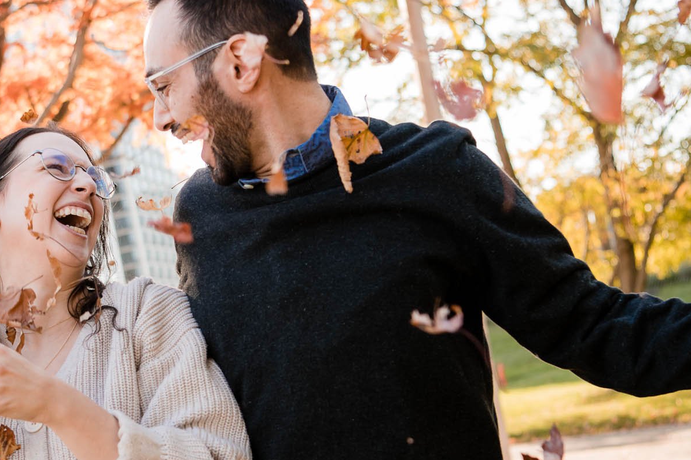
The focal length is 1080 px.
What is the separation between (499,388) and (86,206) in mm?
14283

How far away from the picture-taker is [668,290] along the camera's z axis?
33540 mm

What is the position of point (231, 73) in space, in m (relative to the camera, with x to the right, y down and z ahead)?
(-0.24, -0.33, 2.28)

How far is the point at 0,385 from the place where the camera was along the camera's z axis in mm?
1570

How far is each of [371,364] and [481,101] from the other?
2.88ft

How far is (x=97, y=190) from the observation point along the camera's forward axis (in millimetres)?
2329

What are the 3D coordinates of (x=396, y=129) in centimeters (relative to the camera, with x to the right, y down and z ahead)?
(11, -21, 234)

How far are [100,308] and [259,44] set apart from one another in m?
0.65

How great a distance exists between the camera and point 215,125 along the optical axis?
2299mm

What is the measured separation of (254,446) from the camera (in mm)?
2107

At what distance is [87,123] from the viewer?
594 centimetres

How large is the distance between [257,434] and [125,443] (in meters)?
0.38

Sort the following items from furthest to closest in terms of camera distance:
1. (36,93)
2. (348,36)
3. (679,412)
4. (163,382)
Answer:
(679,412) → (348,36) → (36,93) → (163,382)

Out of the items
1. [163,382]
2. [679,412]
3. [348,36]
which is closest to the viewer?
[163,382]

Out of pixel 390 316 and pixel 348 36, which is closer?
pixel 390 316

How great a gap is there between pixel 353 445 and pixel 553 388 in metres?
22.3

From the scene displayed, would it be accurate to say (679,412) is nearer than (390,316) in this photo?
No

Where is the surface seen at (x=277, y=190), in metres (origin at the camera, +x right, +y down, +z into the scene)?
(-0.14, -0.08, 2.26)

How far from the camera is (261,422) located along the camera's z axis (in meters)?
2.11

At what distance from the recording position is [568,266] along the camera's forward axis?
223cm

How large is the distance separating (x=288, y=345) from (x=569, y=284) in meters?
0.57

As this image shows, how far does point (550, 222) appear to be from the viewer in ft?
7.04
